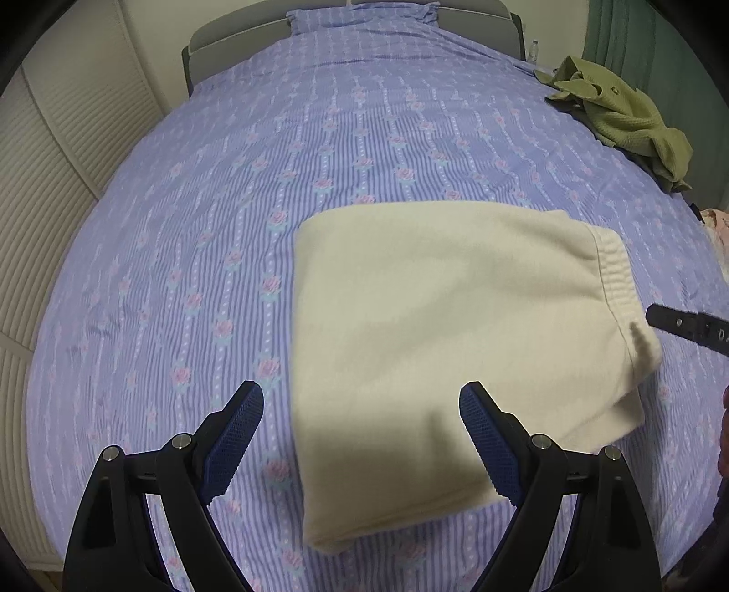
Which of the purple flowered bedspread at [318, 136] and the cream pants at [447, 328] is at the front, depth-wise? cream pants
